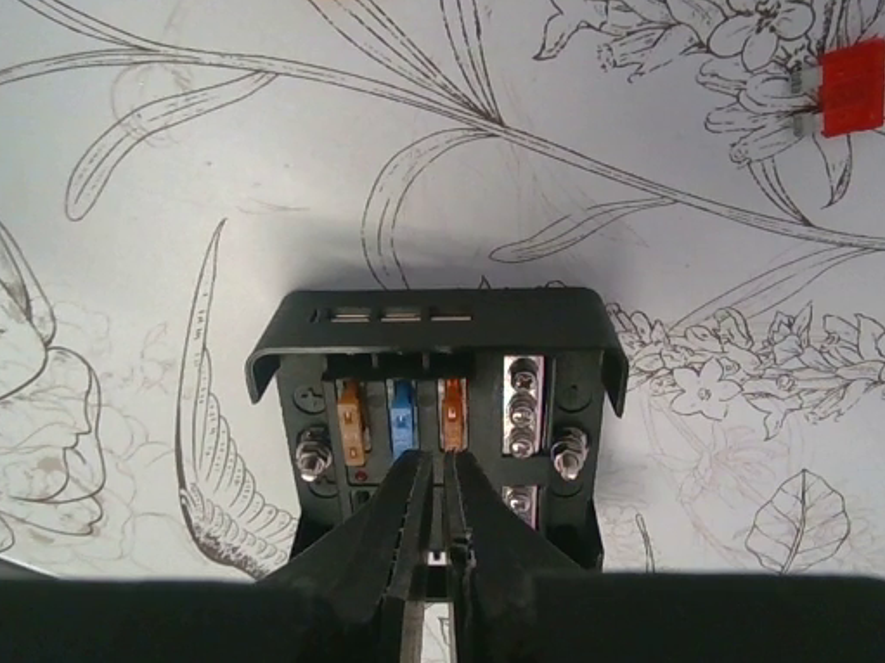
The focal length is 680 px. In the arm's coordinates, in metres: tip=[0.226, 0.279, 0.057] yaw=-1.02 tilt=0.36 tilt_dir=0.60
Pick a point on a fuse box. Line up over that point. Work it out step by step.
Fuse box: pixel (501, 374)
Going straight down, the gripper lands at: (425, 414)
Offset right in the image ≈ 0.017 m
Offset up in the image ≈ 0.011 m
Image right, in the arm's axes = (cos(yaw), sin(yaw)) = (cos(-1.02), sin(-1.02)) = (0.523, -0.852)
Image up, in the arm's axes = (-sin(yaw), cos(yaw)) = (0.852, 0.523)
Move = offset right * image right + offset up * image up = 0.017 * (0.523, -0.852) + 0.011 * (0.852, 0.523) = (0.018, -0.009) m
Target = tip + move = (0.226, 0.279) + (0.018, -0.009) = (0.244, 0.270) m
Length of the move = sqrt(0.018^2 + (-0.009)^2) = 0.02012 m
Already lined up (within 0.02 m)? 0.02012 >= 0.02, so no
